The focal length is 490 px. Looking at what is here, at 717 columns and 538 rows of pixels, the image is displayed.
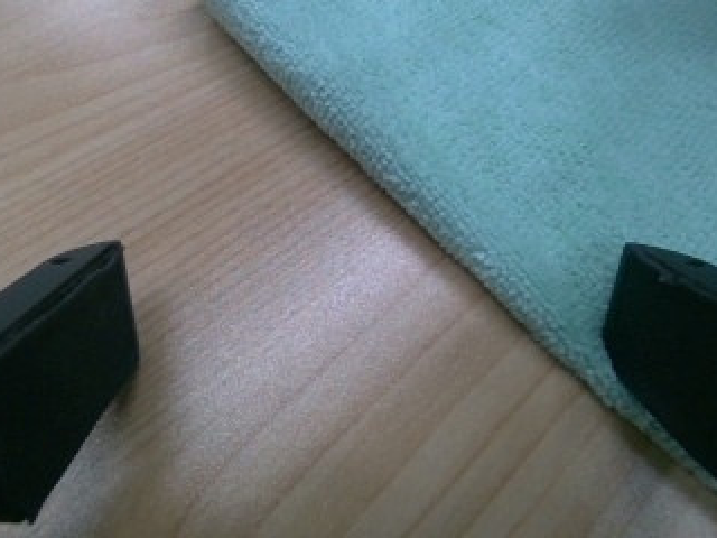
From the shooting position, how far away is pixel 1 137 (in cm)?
11.1

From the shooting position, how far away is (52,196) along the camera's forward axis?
0.106m

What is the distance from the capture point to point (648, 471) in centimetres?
9.1

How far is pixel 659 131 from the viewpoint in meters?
0.112

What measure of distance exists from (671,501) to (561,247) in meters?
0.050

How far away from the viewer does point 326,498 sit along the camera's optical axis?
86 millimetres

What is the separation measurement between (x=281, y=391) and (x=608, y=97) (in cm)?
10.0

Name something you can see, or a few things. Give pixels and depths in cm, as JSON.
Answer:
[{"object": "cloth", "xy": [579, 124], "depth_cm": 11.0}]

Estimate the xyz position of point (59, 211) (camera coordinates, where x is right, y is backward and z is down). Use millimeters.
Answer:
(-66, -105, -13)

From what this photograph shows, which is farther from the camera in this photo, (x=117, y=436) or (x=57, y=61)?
(x=57, y=61)

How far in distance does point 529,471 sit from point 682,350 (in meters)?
0.034

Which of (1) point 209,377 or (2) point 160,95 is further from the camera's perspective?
(2) point 160,95

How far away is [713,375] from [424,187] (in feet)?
0.181

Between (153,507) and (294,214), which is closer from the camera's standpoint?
(153,507)

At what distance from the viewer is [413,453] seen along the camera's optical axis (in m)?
0.090

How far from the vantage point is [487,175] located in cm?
10.1

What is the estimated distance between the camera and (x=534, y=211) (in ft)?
0.324

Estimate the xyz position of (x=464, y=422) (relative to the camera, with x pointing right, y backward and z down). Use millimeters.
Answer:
(20, -93, 29)
